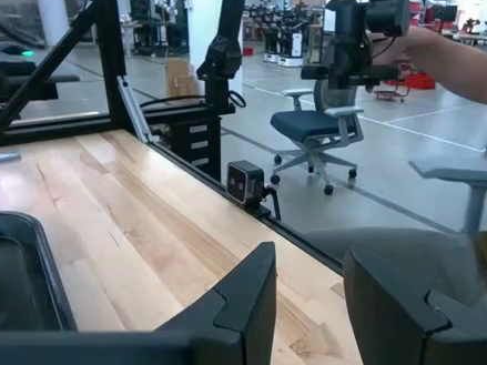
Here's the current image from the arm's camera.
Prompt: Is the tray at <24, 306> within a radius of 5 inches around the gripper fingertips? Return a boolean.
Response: False

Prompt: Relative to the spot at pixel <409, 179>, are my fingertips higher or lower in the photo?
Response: Lower

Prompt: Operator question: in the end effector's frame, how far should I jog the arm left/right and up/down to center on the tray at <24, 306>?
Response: 8.9 inches to the left, 5.4 inches down

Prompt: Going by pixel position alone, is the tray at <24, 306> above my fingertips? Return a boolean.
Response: False

